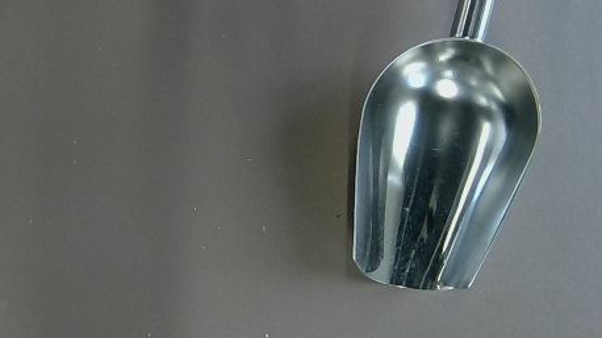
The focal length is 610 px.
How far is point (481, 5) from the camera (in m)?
0.327
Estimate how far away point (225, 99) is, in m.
0.370
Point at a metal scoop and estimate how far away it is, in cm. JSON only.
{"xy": [451, 112], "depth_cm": 34.3}
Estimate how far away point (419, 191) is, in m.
0.350
